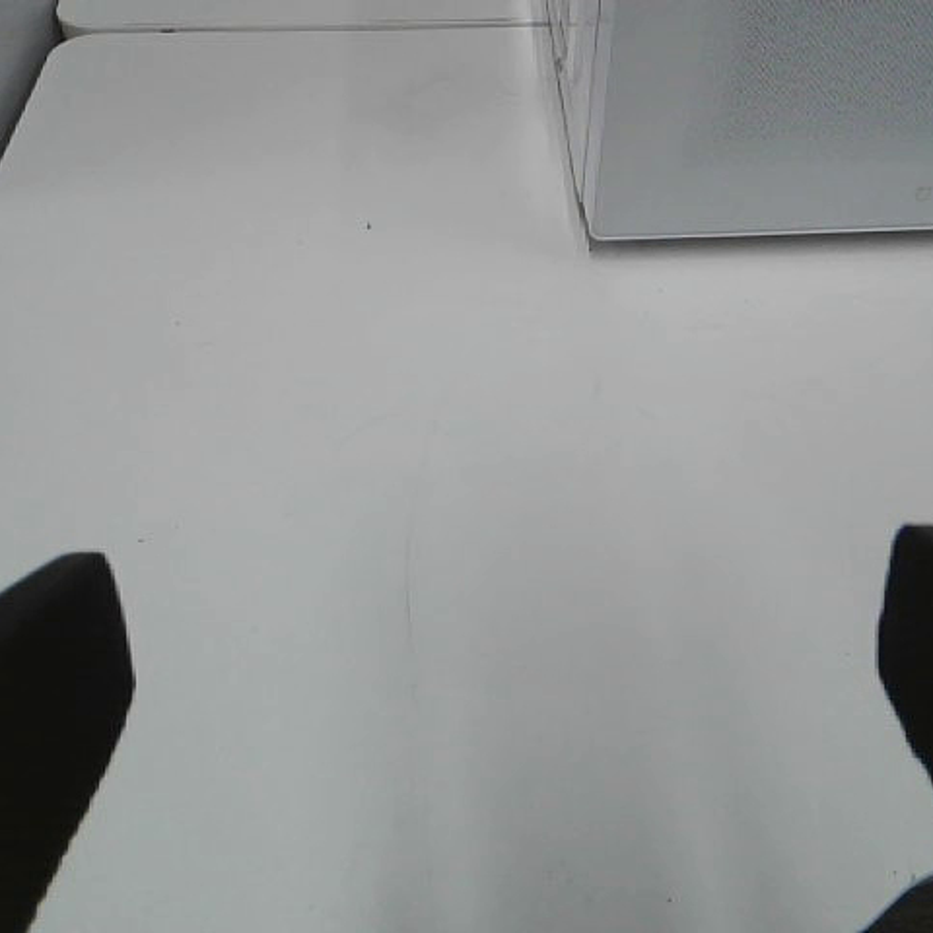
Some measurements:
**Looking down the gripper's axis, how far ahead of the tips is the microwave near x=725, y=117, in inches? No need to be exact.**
15 in

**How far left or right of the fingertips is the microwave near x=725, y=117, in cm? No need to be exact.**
right: 11 cm

